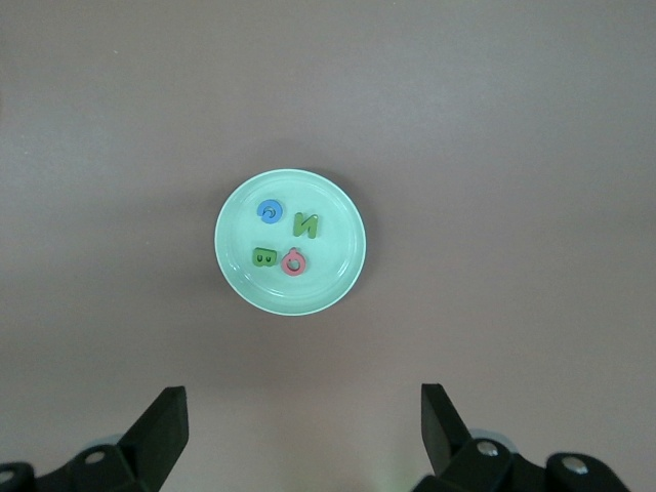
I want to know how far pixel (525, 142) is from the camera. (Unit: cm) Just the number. 49.9
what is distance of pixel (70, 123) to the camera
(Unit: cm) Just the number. 51.2
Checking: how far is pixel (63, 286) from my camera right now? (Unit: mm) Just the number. 571
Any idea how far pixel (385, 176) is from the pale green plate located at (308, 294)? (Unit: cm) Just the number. 19.2
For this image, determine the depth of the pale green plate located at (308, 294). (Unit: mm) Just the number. 553
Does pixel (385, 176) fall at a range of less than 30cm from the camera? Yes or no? no
